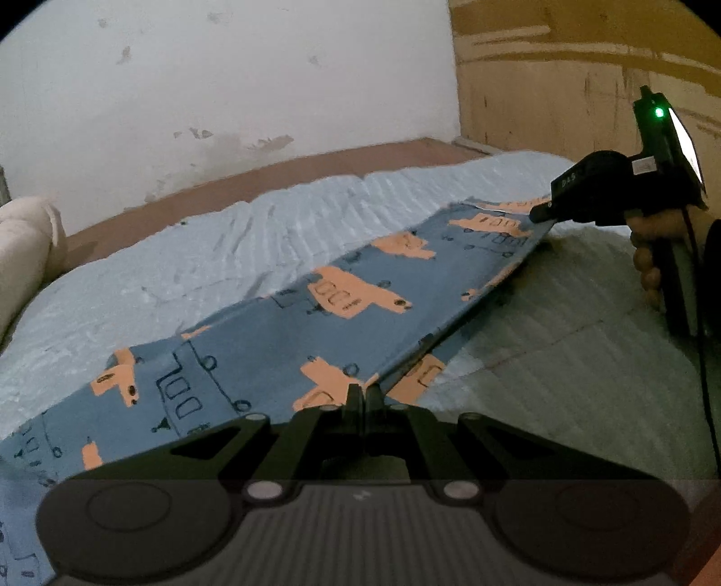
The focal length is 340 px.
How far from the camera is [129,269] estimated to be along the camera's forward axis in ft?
1.426

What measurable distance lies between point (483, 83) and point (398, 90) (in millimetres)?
367

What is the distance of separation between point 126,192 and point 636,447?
5.589 ft

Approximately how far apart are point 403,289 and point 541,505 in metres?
0.218

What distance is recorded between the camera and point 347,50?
105.7cm

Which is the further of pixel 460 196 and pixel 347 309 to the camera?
pixel 460 196

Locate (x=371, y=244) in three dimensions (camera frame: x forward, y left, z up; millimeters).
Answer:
(328, -8, 66)

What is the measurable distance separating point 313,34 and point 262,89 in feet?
1.036

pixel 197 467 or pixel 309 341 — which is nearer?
pixel 197 467

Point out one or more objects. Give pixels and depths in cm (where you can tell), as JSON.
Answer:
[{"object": "bed", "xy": [189, 252], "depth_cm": 43.9}, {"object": "white wall", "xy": [225, 81], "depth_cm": 102.5}, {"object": "cream pillow", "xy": [27, 252]}]

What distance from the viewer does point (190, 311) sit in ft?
1.025

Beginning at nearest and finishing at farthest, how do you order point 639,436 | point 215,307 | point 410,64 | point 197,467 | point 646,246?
point 197,467
point 639,436
point 646,246
point 215,307
point 410,64

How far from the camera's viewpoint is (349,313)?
0.244 metres

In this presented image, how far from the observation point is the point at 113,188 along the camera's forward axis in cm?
112.1

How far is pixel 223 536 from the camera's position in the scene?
4.3 centimetres

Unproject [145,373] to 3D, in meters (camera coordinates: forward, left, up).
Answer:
(0.203, 0.159, -0.045)

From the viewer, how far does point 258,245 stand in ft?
1.348

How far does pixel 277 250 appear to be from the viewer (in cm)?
38.9
